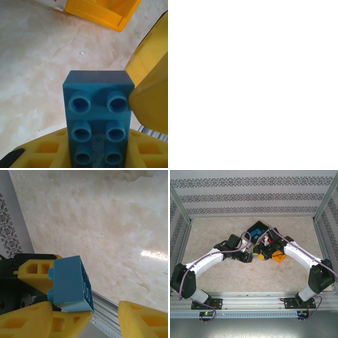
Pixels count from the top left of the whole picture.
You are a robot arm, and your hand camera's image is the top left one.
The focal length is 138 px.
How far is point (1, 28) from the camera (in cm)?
18.8
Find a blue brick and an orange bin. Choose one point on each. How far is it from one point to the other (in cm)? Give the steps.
Blue brick: at (98, 115), depth ≈ 6.5 cm
Orange bin: at (103, 14), depth ≈ 24.0 cm
Gap in the image plane ≈ 13.9 cm
Depth gap = 24.0 - 6.5 = 17.5 cm
Distance = sqrt(gap in the image plane^2 + depth gap^2) = sqrt(13.9^2 + 17.5^2) = 22.3 cm
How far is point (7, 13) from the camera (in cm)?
19.3
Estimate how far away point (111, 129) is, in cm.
6.3
